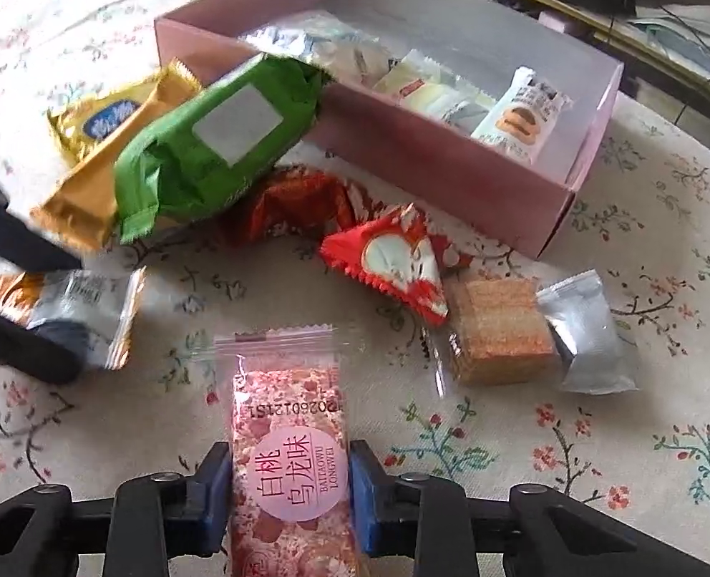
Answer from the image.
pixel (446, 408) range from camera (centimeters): 19
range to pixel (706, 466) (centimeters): 19
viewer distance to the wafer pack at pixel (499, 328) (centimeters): 19
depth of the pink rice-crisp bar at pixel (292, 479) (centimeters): 12
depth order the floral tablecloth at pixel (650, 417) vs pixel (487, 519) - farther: floral tablecloth at pixel (650, 417)
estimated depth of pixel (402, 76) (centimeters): 30
